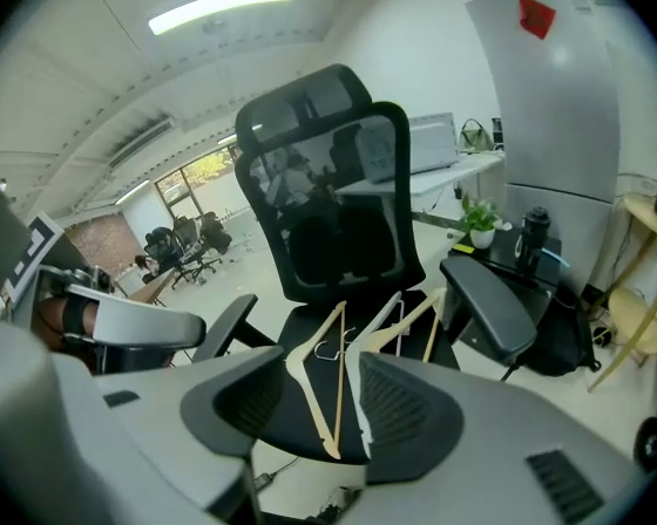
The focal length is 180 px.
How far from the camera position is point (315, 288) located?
60.1 cm

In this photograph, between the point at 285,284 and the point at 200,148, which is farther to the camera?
the point at 200,148

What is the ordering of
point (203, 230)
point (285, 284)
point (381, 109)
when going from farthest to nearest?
1. point (203, 230)
2. point (285, 284)
3. point (381, 109)

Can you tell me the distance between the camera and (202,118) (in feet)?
8.94

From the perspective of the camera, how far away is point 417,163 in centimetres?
70.1

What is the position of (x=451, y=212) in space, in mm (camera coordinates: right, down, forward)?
(1251, -503, 1574)

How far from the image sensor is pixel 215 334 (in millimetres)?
366

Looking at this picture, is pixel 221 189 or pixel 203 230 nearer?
pixel 203 230

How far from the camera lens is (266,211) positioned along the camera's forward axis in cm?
50.5

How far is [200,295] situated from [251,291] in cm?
97.1

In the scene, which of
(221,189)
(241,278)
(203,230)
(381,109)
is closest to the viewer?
(381,109)

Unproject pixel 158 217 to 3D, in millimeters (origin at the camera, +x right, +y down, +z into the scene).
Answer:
(-4381, -1165, 3422)

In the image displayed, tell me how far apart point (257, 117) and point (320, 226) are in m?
0.36

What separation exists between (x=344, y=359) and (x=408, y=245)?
0.35 metres

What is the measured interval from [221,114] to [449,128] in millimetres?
4657

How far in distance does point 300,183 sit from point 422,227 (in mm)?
1862

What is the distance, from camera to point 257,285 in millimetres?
2015

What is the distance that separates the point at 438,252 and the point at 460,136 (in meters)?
0.98

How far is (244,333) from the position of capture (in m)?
0.43

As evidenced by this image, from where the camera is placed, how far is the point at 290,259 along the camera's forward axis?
555 millimetres

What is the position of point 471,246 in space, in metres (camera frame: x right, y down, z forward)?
(0.583, -0.063, 0.616)

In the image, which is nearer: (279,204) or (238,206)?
(279,204)

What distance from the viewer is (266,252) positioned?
2680 mm
